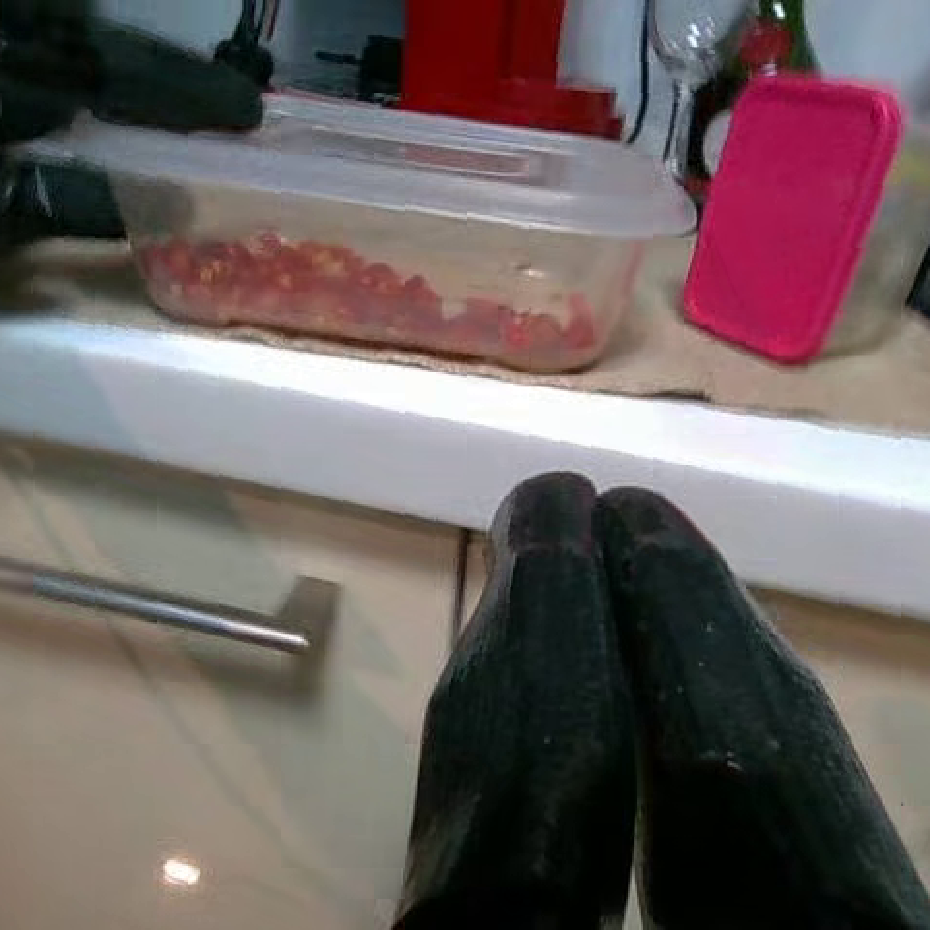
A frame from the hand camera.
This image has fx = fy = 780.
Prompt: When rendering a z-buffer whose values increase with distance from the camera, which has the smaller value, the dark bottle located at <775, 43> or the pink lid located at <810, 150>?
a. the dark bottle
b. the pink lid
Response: b

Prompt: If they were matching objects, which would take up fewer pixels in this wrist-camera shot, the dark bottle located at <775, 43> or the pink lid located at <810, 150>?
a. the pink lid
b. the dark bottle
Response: b

